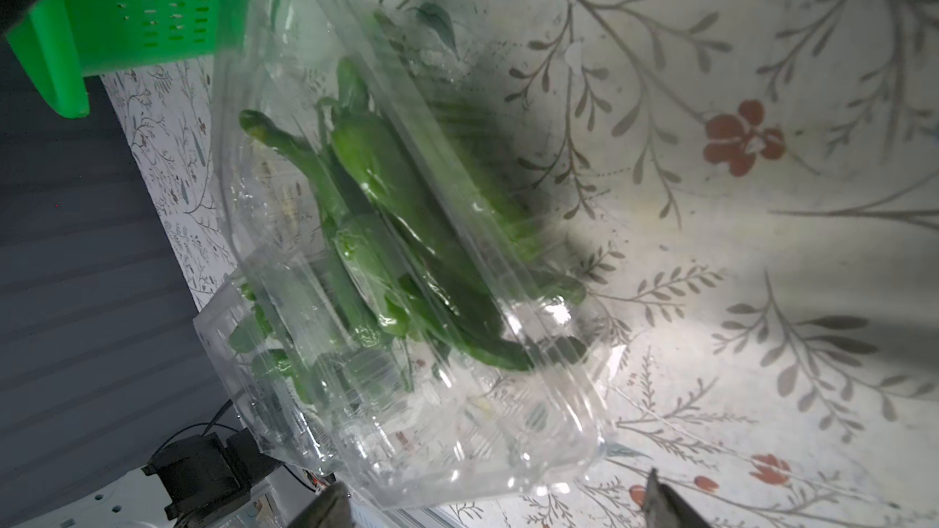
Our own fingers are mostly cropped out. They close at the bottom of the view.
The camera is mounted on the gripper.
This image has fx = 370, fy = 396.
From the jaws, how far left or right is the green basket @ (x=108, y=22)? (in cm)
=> Left: 21.2 cm
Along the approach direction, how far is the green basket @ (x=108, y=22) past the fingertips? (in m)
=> 0.171 m
